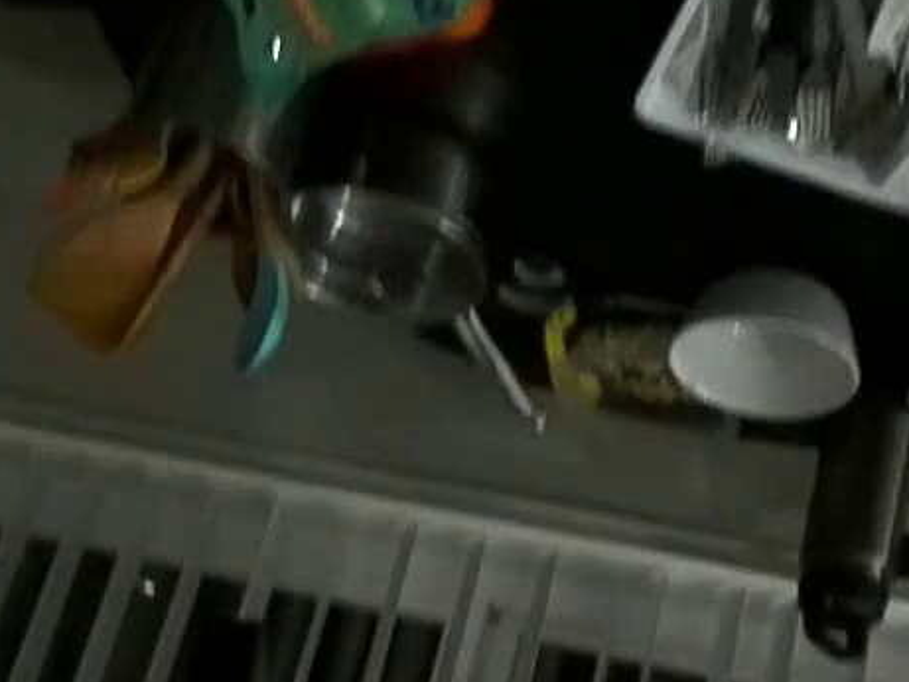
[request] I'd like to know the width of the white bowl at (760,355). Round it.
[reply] I'd put it at 0.14 metres.
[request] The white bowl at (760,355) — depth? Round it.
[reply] Its depth is about 1.15 metres.
